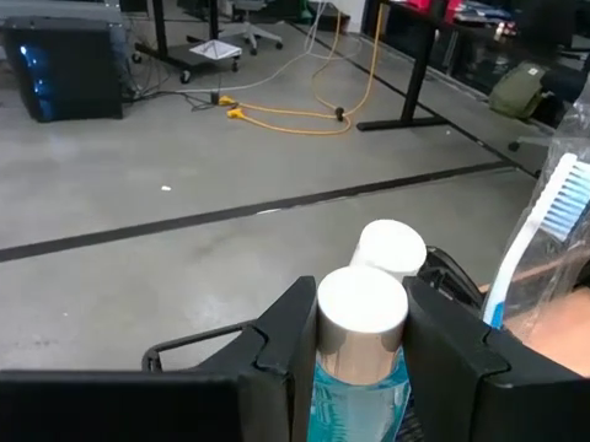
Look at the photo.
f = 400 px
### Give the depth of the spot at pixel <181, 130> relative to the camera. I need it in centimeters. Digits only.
235.2

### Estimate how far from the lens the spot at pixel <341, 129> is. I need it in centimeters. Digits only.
258.8

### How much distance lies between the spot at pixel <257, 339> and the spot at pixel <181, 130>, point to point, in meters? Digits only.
2.435

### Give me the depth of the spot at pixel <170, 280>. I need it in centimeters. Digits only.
144.1

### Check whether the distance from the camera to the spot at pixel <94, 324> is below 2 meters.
yes

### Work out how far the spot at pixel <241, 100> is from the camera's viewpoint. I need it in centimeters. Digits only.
279.0

